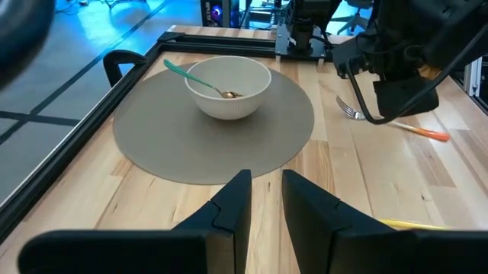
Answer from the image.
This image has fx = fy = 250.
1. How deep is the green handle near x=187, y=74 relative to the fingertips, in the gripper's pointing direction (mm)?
342mm
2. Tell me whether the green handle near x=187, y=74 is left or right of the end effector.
left
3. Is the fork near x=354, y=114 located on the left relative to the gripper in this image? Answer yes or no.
no
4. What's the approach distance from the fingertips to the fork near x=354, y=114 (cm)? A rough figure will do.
37cm
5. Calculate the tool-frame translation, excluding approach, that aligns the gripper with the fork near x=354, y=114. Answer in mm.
right 198mm, down 61mm
